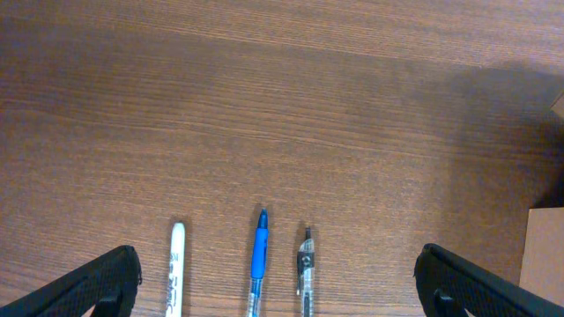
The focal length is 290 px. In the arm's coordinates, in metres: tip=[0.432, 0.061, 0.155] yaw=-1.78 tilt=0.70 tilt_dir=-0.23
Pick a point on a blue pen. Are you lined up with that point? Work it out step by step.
Blue pen: pixel (261, 234)
Going straight down, the gripper lands at: (277, 242)
Gap right in the image ≈ -0.014 m
Gap up in the image ≈ 0.006 m
Image right, in the arm's axes = (cos(yaw), sin(yaw)) = (cos(-1.78), sin(-1.78)) = (-0.208, -0.978)
Image up, in the arm's axes = (-sin(yaw), cos(yaw)) = (0.978, -0.208)
Move = gap right * image right + gap up * image up = -0.014 * (-0.208, -0.978) + 0.006 * (0.978, -0.208) = (0.009, 0.012) m
Goal = tip + move = (0.432, 0.061) + (0.009, 0.012) = (0.441, 0.073) m
Distance to move = sqrt(0.009^2 + 0.012^2) = 0.015 m
Lined up (within 0.02 m)? 0.015 < 0.02, so yes
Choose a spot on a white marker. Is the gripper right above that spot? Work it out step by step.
White marker: pixel (179, 232)
Going straight down, the gripper lands at: (277, 242)
Gap right in the image ≈ -0.083 m
Gap up in the image ≈ 0.007 m
Image right, in the arm's axes = (cos(yaw), sin(yaw)) = (cos(-1.78), sin(-1.78)) = (-0.208, -0.978)
Image up, in the arm's axes = (-sin(yaw), cos(yaw)) = (0.978, -0.208)
Move = gap right * image right + gap up * image up = -0.083 * (-0.208, -0.978) + 0.007 * (0.978, -0.208) = (0.024, 0.080) m
Goal = tip + move = (0.432, 0.061) + (0.024, 0.080) = (0.456, 0.141) m
Distance to move = sqrt(0.024^2 + 0.080^2) = 0.084 m
Lined up (within 0.02 m)? 0.084 >= 0.02, so no
